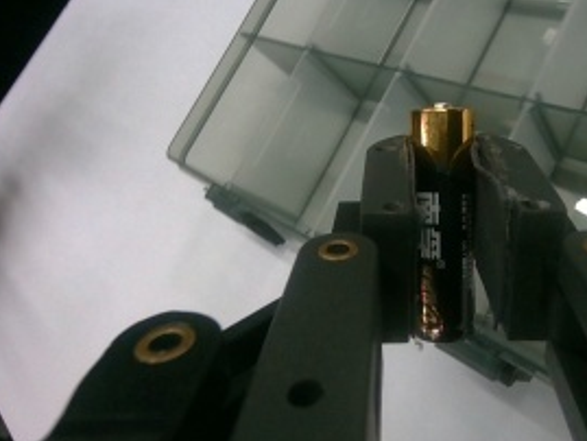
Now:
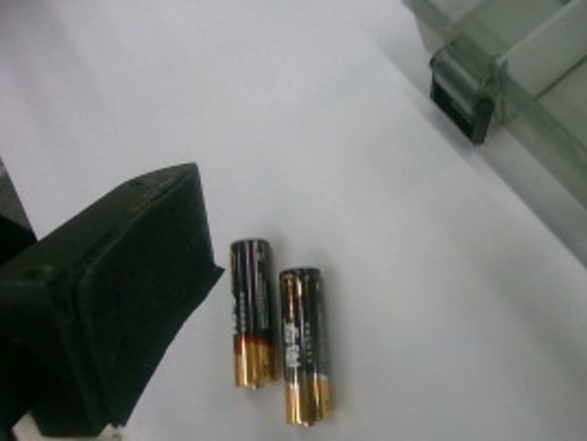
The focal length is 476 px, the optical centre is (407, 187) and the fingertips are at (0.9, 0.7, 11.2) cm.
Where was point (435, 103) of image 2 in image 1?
[244, 228]
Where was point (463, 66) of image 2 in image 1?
[221, 200]
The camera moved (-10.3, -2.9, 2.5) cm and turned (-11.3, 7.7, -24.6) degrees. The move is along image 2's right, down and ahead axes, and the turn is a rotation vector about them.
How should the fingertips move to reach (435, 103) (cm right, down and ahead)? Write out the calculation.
Same point in image 1: (244, 228)
Lens distortion: small
Corrected for the turn = (244, 228) rotated by (11.3, -7.7, 24.6) degrees = (185, 45)
Shift in x = 185 - 435 = -250 px
Pixels from centre = 185 - 407 = -222 px
Depth = (focal length * move right - pixels from centre * move ahead) / shift = (476 * (-10.3) - (-222) * 2.5) / (-250) = (-4902.8 - (-555)) / (-250) = -4347.8 / (-250) = 17.4 cm
Right of the camera = (x - centre x) * depth / focal length = (435 - 407) * 17.4 / 476 = 1.0 cm
Down from the camera = (y - centre y) * depth / focal length = (103 - 187) * 17.4 / 476 = -3.1 cm
Offset = (right, down, depth) - fingertips = (1.0, -3.1, 17.4) - (0.9, 0.7, 11.2) = (0.1, -3.8, 6.2) cm
Between the fingers? no
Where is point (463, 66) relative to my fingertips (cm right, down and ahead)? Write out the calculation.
Same point in image 1: (221, 200)
Lens distortion: small
Corrected for the turn = (221, 200) rotated by (11.3, -7.7, 24.6) degrees = (171, 4)
Shift in x = 171 - 463 = -292 px
Pixels from centre = 171 - 407 = -236 px
Depth = (focal length * move right - pixels from centre * move ahead) / shift = (476 * (-10.3) - (-236) * 2.5) / (-292) = (-4902.8 - (-590)) / (-292) = -4312.8 / (-292) = 14.8 cm
Right of the camera = (x - centre x) * depth / focal length = (463 - 407) * 14.8 / 476 = 1.7 cm
Down from the camera = (y - centre y) * depth / focal length = (66 - 187) * 14.8 / 476 = -3.8 cm
Offset = (right, down, depth) - fingertips = (1.7, -3.8, 14.8) - (0.9, 0.7, 11.2) = (0.8, -4.5, 3.6) cm
Between the fingers? no
